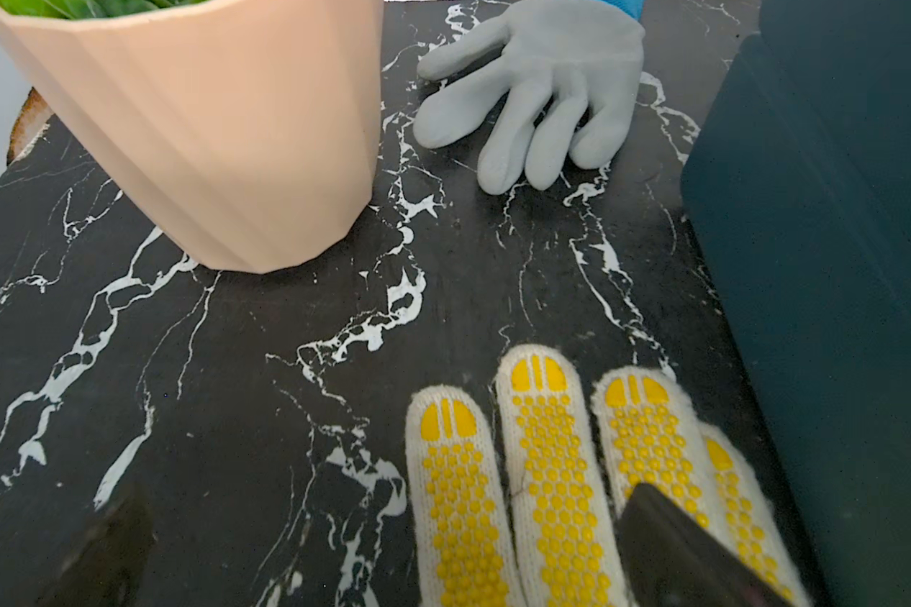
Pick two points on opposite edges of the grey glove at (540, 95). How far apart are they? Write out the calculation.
True size ≈ 10.0 cm
Edges: (443, 88), (634, 103)
Size in pixels = √((634 − 443)² + (103 − 88)²) = 192 px
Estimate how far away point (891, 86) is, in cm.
11.8
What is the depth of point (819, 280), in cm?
13.9
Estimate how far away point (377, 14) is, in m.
0.168
